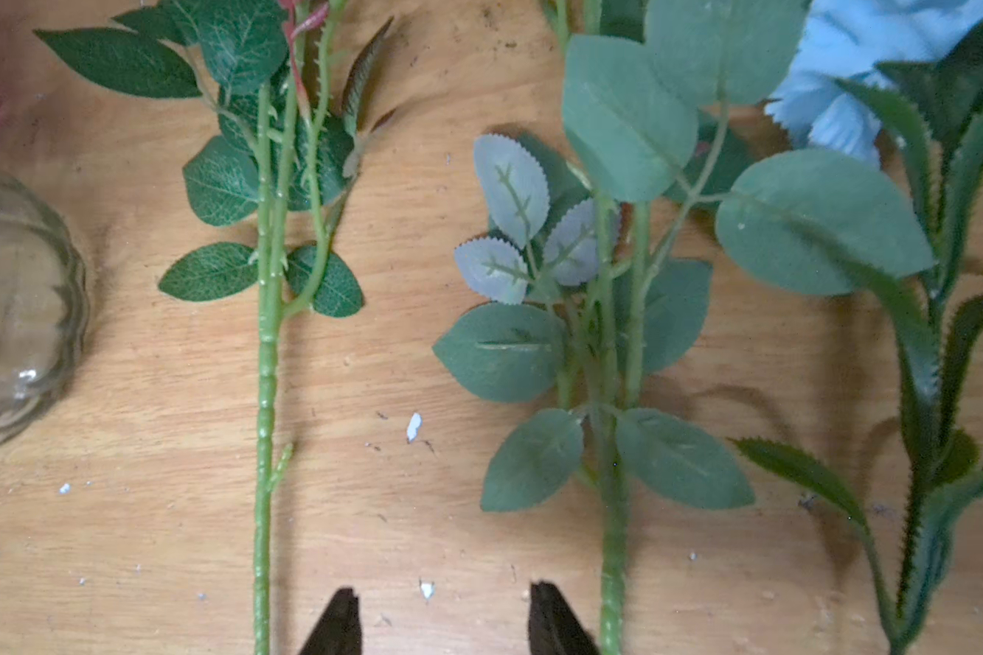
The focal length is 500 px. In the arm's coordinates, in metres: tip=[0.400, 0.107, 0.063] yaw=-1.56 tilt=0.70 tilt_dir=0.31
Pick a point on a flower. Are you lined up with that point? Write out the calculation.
Flower: at (922, 5)
Spot straight below the gripper: (478, 553)
Gap right in the picture ≈ 0.101 m
Gap up in the picture ≈ 0.114 m
Picture right, in the arm's axes = (cos(yaw), sin(yaw)) = (cos(-1.56), sin(-1.56)) = (0.011, -1.000)
Picture up, in the arm's axes = (-sin(yaw), cos(yaw)) = (1.000, 0.011)
Move = gap right × picture right + gap up × picture up = 0.101 × (0.011, -1.000) + 0.114 × (1.000, 0.011) = (0.115, -0.100) m
New position = tip + move = (0.400, 0.107) + (0.115, -0.100) = (0.515, 0.007) m
Distance to move = √(0.115² + (-0.100)²) = 0.152 m
Lined up (within 0.02 m)? 0.152 ≥ 0.02, so no
